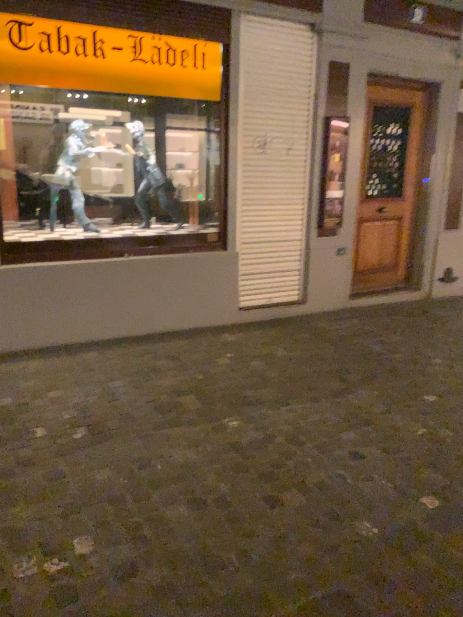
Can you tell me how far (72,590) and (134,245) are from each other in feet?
9.75

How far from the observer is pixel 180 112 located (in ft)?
15.1

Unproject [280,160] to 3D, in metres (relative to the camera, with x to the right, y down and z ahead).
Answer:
(0.45, -1.35, 4.97)

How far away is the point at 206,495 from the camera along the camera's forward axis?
2464 millimetres

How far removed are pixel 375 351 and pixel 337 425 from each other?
1412 millimetres

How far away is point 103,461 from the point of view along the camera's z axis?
268cm

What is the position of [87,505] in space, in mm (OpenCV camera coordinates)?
(-612, 840, 2349)

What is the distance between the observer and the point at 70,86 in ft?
12.9

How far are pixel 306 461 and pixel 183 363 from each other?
1441 mm

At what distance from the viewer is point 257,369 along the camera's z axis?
3.94 metres

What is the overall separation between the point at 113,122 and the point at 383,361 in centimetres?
288

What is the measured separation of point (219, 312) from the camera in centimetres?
487

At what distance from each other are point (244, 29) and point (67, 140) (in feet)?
5.60

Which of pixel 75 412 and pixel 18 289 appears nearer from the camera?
pixel 75 412

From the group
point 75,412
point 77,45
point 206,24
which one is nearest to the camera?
point 75,412

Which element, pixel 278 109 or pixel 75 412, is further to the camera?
pixel 278 109

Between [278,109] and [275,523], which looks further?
[278,109]

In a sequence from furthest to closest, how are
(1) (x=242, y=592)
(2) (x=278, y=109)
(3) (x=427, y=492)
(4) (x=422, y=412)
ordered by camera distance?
(2) (x=278, y=109) → (4) (x=422, y=412) → (3) (x=427, y=492) → (1) (x=242, y=592)

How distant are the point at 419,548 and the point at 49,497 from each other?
1552 millimetres

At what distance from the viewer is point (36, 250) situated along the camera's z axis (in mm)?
4097

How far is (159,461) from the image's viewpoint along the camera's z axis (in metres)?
2.70

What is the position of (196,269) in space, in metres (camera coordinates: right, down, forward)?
(-0.30, -0.34, 4.69)

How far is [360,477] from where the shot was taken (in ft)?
8.75
